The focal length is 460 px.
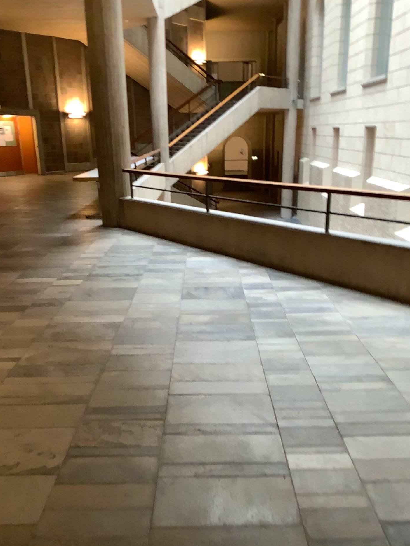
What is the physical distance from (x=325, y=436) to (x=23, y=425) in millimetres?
1585

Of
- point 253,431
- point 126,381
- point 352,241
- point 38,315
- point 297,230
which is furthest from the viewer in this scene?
point 297,230

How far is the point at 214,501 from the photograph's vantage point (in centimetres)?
195

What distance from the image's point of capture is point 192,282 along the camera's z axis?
475 cm

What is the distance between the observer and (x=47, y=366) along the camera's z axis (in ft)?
10.2

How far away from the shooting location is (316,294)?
4400mm

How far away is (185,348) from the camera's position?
10.9 feet

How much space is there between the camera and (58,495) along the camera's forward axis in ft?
6.55

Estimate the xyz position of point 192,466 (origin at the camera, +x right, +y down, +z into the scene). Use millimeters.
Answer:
(-60, 902, 2161)

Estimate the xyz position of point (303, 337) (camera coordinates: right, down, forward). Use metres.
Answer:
(0.74, 0.49, 3.49)

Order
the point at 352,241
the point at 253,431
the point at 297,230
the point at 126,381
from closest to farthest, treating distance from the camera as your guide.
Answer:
1. the point at 253,431
2. the point at 126,381
3. the point at 352,241
4. the point at 297,230

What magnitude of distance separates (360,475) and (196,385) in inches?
42.7

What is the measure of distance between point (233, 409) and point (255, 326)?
1.18 meters

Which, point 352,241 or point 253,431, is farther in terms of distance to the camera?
point 352,241

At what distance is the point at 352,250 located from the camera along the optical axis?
14.6 ft

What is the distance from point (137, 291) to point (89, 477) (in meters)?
2.53

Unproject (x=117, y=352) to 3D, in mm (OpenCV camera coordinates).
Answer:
(-618, 567, 3286)

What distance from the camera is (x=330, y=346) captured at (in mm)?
3342

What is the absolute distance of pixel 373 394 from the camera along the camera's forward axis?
8.96 ft

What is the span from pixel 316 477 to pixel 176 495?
0.63 metres

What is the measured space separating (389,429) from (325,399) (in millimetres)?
388

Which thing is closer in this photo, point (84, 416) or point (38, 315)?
point (84, 416)

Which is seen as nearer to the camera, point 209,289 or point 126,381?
point 126,381
